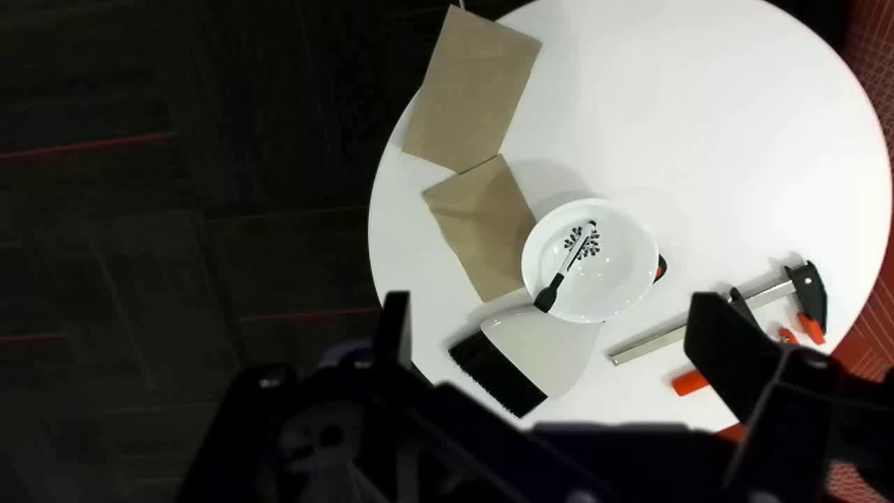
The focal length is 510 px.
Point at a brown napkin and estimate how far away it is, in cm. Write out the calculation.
Location: (485, 54)
Edges: (425, 77), (514, 112)
Apparent size = √((514 - 425)² + (112 - 77)²) = 96 px
Physical size ≈ 10.4 cm
Distance from the camera = focal length · physical size / apparent size = 510 · 10.4 / 96 = 55.2 cm
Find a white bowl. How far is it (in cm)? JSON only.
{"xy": [610, 278], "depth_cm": 60.9}
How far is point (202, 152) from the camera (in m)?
1.345
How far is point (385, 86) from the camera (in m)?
1.238
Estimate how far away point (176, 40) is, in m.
1.242
